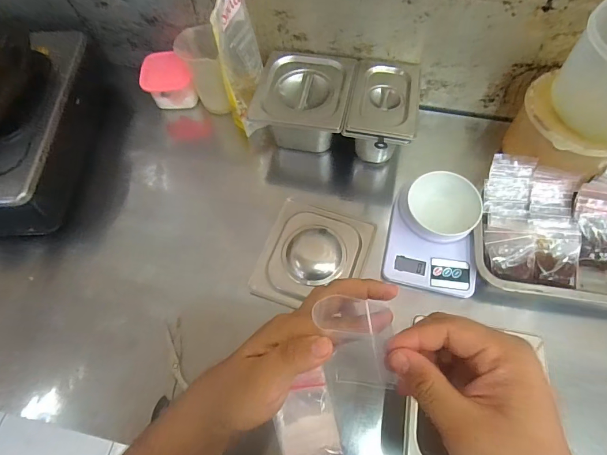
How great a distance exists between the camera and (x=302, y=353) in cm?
25.2

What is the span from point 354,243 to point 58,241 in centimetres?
49.8

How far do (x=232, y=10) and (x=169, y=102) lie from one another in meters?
0.257

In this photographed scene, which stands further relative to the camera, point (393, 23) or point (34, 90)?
point (34, 90)

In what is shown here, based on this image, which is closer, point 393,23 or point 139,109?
point 393,23

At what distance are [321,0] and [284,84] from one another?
0.145m

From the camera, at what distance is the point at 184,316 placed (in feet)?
1.914

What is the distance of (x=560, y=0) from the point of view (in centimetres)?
50.6

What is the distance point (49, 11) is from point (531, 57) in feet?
2.878

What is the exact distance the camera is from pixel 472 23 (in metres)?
0.566

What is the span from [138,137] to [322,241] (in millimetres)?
541

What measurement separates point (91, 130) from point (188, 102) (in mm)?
185

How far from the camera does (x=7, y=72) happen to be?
2.018 feet

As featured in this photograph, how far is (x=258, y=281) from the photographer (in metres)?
0.596

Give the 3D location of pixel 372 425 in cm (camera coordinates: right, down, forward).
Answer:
(9.3, 26.4, 50.9)

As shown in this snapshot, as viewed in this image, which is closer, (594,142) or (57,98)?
(594,142)

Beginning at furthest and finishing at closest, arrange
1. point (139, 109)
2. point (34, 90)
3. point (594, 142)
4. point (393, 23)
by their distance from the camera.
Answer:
point (139, 109) → point (34, 90) → point (393, 23) → point (594, 142)

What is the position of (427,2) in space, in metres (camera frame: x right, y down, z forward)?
(0.187, -0.339, 0.555)

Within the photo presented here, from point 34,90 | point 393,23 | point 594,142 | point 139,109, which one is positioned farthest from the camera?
point 139,109

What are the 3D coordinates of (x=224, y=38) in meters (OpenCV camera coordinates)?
(-0.118, -0.284, 0.565)

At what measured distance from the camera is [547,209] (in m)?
0.581

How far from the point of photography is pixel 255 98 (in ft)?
2.116

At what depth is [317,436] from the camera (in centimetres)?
48.4
